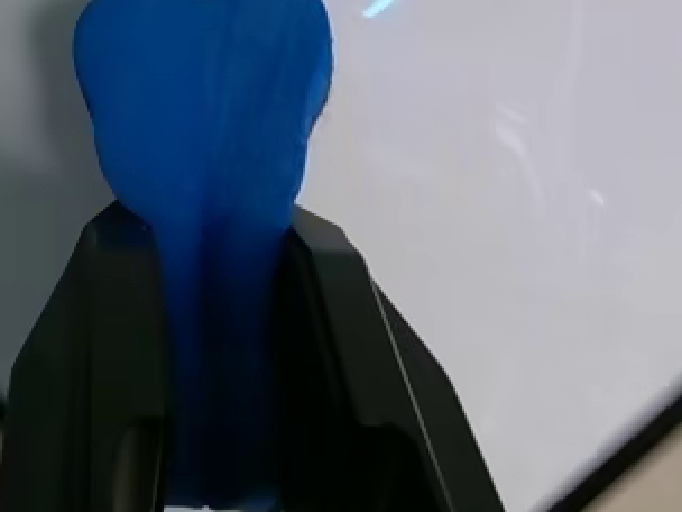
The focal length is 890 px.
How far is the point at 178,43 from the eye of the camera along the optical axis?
0.390 ft

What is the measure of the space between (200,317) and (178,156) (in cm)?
2.2

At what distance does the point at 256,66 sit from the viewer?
121 millimetres

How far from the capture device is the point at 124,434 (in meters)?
0.08

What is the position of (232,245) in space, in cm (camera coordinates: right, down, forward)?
(-1.4, -0.1, 11.6)

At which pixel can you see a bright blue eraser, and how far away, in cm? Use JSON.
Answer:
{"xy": [207, 93], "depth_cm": 11.9}

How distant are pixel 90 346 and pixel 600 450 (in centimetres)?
13.6

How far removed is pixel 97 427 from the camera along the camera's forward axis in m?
0.08

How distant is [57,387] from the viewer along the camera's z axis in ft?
0.29

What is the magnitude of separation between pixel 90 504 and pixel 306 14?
7.4 cm

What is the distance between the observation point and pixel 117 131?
116mm

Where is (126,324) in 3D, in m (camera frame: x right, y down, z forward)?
(-0.023, 0.007, 0.092)

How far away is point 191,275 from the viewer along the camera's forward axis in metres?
0.12

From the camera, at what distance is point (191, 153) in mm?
117
